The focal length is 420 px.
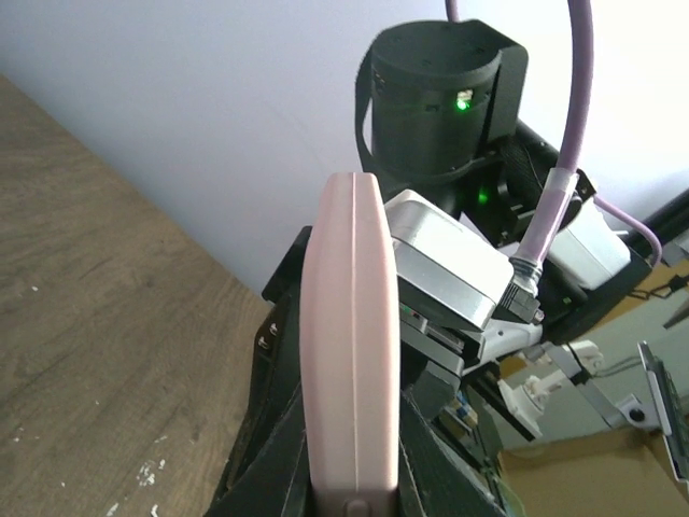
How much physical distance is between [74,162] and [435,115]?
0.611m

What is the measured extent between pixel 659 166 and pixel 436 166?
2.194ft

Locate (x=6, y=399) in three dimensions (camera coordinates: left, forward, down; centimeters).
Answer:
(27.7, 33.7, 11.1)

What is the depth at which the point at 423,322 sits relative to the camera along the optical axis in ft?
0.625

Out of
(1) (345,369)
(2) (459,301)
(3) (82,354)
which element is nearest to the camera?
(1) (345,369)

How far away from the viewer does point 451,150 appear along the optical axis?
0.204 meters

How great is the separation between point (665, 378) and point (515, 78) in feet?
1.856

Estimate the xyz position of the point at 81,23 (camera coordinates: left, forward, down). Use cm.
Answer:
(41.3, 64.3, -36.9)

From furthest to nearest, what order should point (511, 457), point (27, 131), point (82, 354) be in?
point (511, 457) > point (27, 131) > point (82, 354)

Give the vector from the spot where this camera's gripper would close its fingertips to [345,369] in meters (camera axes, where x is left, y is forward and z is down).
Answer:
(0.001, -0.034, -0.019)

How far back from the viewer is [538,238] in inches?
5.58

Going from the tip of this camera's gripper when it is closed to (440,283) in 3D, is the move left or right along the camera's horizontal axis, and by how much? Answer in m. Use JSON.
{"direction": "right", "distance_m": 0.026}

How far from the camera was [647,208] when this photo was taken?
0.705 m

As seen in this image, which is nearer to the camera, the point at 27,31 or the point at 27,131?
the point at 27,131

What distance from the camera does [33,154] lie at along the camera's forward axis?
55.2 cm

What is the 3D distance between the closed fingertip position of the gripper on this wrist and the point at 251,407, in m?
0.105

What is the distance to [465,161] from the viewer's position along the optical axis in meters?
0.214

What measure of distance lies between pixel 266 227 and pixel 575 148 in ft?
2.100

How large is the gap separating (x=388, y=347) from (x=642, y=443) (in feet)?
12.768

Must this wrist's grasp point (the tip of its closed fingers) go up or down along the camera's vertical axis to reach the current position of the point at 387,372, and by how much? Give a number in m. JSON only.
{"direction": "up", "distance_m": 0.019}

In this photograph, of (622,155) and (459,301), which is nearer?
(459,301)

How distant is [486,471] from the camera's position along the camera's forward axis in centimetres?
94.8

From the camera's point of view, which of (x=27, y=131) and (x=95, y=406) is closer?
(x=95, y=406)

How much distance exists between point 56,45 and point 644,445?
388.9 centimetres

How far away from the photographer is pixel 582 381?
77.0 centimetres

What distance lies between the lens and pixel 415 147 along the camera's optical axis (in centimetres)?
20.4

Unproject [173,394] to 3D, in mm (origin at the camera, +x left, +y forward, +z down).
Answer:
(193, 462, 146)
